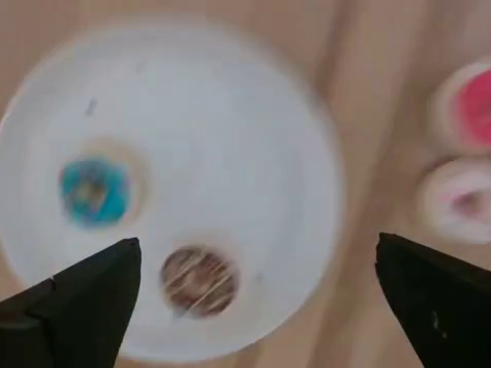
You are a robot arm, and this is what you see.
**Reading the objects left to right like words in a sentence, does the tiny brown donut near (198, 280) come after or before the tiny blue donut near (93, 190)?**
after

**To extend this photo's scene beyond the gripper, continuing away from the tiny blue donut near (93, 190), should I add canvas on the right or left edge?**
right

